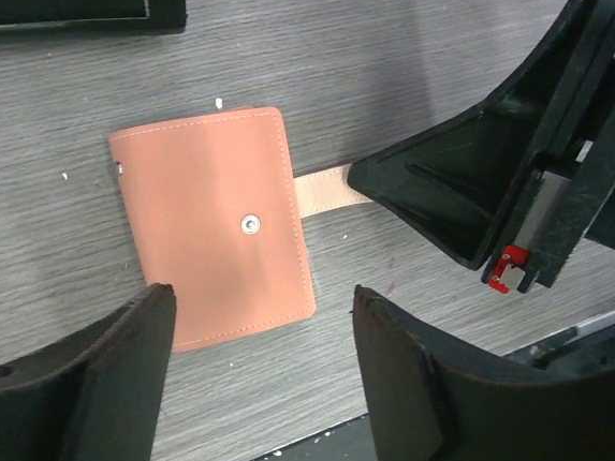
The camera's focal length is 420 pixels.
Which way to the wallet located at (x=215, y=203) from the tool tip, left or right? Answer in a sentence. In the photo, the wallet is found to the left of the gripper.
how far away is the tan leather located at (x=322, y=191) from the camera in this shot
Answer in a sentence. Along the camera's viewing axis, the tan leather located at (x=322, y=191) is 22.5cm out.
Side of the tan leather located at (x=322, y=191) with respect to the end effector: left or right? Answer in a sentence. For alignment with the tan leather located at (x=322, y=191), the direction of travel is right.
Tell me how far into the scene the wallet sits, measured from the camera. Answer in a sentence. Seen from the camera, the wallet lies at a depth of 19.3cm.
